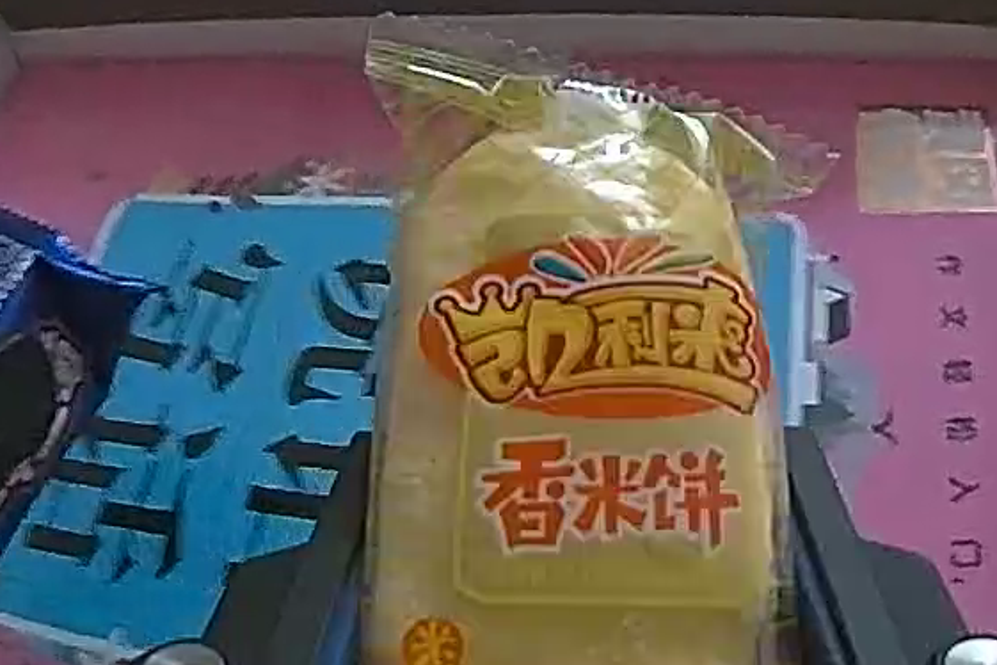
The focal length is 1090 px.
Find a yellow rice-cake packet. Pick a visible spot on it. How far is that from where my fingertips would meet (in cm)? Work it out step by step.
Where the fingertips would meet: at (598, 481), depth ≈ 12.9 cm
Yellow rice-cake packet: at (574, 464), depth ≈ 9.5 cm
Forward = object depth - fingertip depth = 9.5 - 12.9 = -3.4 cm
Right of the fingertips ≈ -0.2 cm
Down from the fingertips ≈ -1.1 cm
Total distance = √(forward² + right² + down²) = √((-3.4)² + (-0.2)² + (-1.1)²) = 3.6 cm
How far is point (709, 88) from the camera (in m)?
0.259
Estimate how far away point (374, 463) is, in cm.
10.0
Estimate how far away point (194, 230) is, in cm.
24.9
